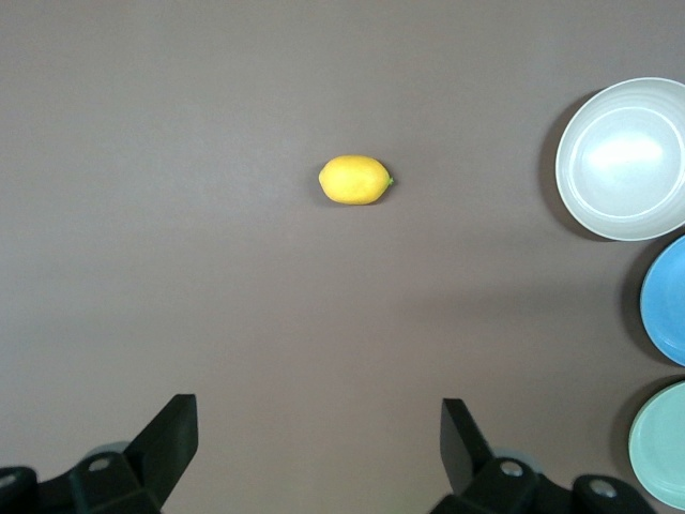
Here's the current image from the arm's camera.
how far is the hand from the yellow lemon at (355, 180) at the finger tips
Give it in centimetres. 38.1 cm
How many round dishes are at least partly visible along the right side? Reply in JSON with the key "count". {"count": 3}
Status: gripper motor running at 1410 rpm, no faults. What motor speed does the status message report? The gripper motor is reported to be running at 1410 rpm.
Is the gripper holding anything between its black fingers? No, it's empty.
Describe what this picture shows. A yellow lemon sits on a plain grey-brown surface, with white, blue and mint green dishes along the right side and two black gripper fingers at the bottom.
